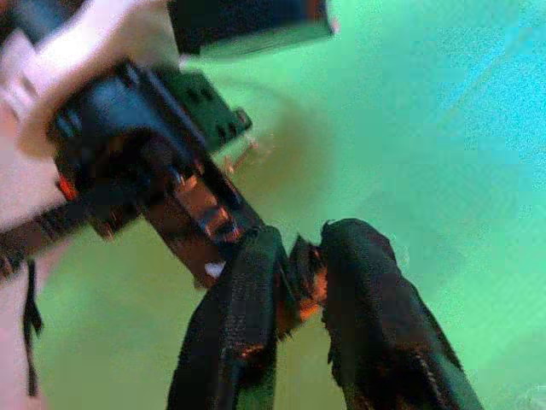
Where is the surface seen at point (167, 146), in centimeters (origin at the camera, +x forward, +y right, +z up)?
(10.5, -3.2, 1.7)

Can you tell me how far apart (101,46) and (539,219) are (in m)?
0.17

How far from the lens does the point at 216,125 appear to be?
4.86 inches

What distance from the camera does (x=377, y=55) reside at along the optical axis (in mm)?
187

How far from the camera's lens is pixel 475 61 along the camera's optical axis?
0.533 ft

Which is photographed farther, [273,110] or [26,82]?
[273,110]

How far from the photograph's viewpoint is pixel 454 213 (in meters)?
0.16

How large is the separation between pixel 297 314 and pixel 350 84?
0.456 ft

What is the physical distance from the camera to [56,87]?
0.10 m

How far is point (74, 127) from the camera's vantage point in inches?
3.93

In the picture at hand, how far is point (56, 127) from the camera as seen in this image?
0.345ft

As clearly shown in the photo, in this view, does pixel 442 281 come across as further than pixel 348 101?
No

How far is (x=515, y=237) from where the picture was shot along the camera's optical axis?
0.481 feet

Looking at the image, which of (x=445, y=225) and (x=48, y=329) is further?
(x=48, y=329)

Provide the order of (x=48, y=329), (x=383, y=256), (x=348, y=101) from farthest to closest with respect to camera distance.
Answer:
(x=48, y=329) > (x=348, y=101) > (x=383, y=256)

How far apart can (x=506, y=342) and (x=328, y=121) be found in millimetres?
134

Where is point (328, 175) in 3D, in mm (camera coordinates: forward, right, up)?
(193, 32, 15)

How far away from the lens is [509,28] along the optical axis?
157 millimetres

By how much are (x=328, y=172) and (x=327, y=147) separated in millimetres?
14

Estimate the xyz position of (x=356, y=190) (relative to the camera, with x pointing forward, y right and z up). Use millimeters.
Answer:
(184, 45, 6)

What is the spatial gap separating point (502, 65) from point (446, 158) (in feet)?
0.16

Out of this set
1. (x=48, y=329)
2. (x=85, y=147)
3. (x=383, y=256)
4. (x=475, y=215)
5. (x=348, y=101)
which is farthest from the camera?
(x=48, y=329)

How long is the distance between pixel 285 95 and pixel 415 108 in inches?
3.04
